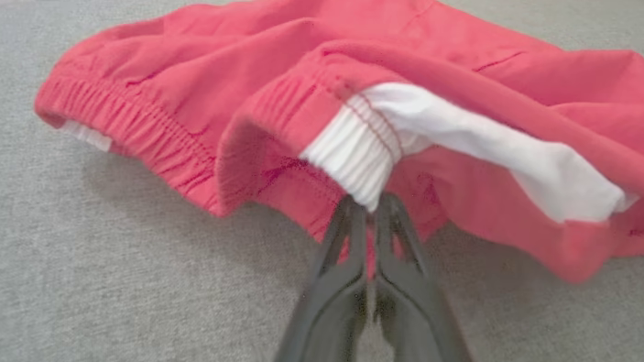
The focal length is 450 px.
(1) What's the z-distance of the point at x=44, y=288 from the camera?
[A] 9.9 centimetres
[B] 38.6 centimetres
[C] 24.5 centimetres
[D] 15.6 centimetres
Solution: D
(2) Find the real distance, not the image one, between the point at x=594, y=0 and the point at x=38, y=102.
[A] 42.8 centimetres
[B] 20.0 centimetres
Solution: A
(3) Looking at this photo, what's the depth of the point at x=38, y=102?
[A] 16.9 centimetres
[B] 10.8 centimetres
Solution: A
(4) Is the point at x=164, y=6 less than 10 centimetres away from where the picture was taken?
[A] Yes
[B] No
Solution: B
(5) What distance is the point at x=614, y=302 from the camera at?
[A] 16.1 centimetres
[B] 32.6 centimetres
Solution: A
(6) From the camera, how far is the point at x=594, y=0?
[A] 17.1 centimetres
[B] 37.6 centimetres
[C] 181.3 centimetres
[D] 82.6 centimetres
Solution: B
